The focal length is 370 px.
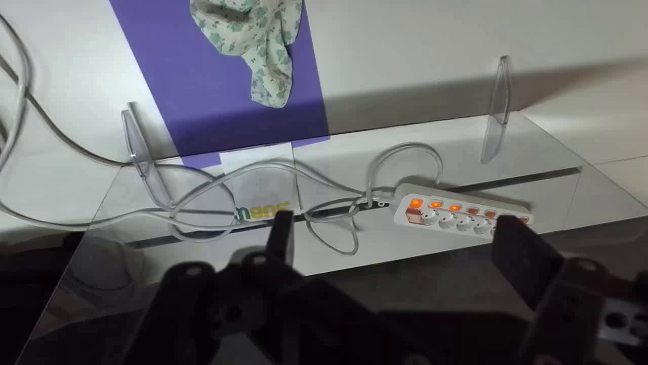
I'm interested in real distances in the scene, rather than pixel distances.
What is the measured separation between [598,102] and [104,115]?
0.864 metres

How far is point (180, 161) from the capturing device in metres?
0.636

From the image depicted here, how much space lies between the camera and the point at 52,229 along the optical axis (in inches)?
26.57

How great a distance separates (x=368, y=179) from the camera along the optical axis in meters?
0.709

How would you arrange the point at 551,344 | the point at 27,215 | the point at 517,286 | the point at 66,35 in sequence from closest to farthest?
the point at 551,344 < the point at 517,286 < the point at 66,35 < the point at 27,215

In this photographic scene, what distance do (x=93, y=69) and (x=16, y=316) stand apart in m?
0.422

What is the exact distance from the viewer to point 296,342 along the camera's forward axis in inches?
3.89

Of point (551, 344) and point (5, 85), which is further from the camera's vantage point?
point (5, 85)

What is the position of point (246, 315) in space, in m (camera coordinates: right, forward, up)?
(-0.025, 0.116, -0.041)

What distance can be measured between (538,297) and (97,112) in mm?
637

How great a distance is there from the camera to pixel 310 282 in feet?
0.320

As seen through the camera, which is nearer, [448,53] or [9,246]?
[448,53]

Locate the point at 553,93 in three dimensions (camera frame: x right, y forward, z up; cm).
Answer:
(41.0, 67.1, 16.4)

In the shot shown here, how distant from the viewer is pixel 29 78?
1.765ft

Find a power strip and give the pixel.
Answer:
(461, 215)

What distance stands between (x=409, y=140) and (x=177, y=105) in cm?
39.9

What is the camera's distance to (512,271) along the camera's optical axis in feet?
0.474

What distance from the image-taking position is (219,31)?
448 millimetres
